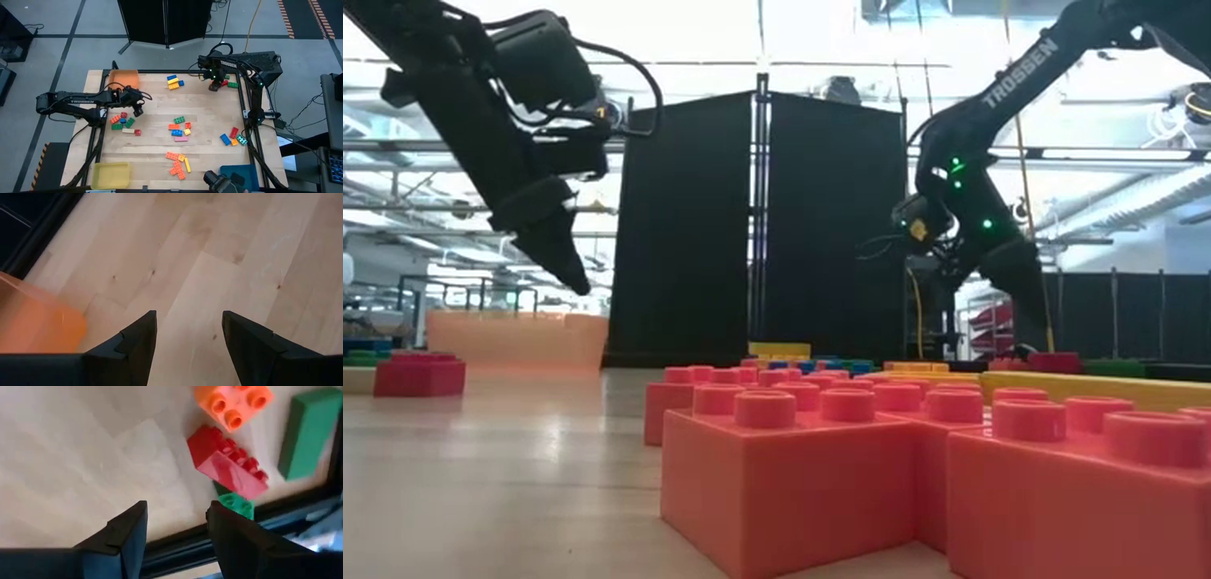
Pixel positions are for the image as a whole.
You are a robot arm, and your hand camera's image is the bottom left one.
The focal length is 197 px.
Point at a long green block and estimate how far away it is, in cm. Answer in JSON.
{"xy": [309, 431], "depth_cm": 13.7}
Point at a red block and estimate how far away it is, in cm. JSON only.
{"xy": [226, 464], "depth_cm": 13.2}
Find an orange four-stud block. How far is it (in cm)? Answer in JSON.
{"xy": [234, 396], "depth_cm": 10.9}
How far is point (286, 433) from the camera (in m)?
0.15
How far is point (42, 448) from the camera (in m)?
0.14
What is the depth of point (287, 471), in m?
0.17
